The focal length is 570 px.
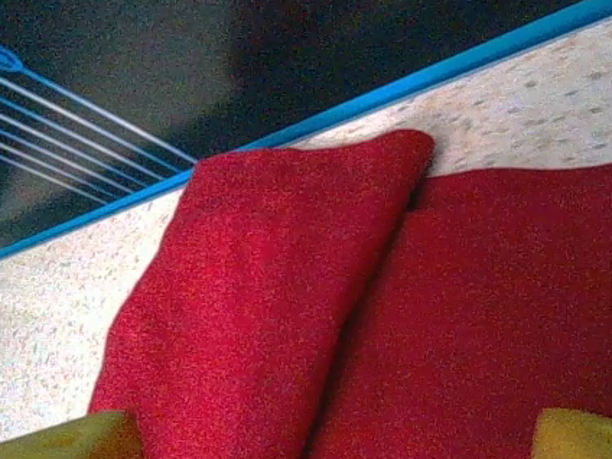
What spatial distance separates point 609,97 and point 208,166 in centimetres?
13.8

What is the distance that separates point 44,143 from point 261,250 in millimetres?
182

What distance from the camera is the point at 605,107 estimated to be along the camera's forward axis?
119 mm

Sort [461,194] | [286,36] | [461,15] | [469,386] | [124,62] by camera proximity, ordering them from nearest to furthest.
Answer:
[469,386] < [461,194] < [461,15] < [286,36] < [124,62]

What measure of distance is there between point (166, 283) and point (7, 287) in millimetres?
289

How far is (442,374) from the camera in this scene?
12.3 cm

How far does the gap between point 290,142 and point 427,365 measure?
0.116 m

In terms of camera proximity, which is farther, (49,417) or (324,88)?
(49,417)

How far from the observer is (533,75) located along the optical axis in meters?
0.136

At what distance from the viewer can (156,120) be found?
251 millimetres

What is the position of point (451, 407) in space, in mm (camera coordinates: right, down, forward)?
(31, 38, 118)

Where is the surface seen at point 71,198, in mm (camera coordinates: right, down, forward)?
(-149, -20, 364)

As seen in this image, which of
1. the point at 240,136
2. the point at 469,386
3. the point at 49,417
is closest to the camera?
the point at 469,386

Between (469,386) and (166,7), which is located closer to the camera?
(469,386)

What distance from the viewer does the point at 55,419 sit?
282mm

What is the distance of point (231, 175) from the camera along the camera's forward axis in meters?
0.198

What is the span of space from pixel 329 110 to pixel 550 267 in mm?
119

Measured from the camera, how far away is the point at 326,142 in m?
0.191

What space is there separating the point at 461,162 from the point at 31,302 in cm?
32.5

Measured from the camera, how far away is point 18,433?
1.029 feet

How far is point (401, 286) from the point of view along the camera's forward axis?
0.140 m

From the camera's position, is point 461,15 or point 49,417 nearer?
point 461,15

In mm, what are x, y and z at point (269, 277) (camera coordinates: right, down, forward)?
(-10, 14, 163)
